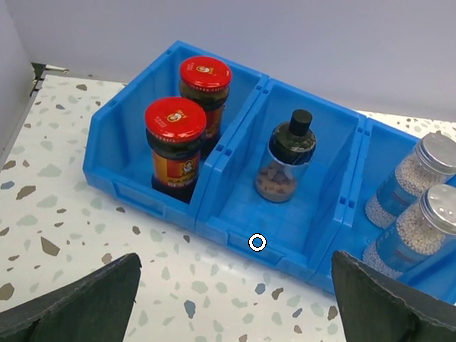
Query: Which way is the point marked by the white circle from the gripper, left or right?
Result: right
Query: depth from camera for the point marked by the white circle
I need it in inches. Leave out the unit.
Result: 15.1
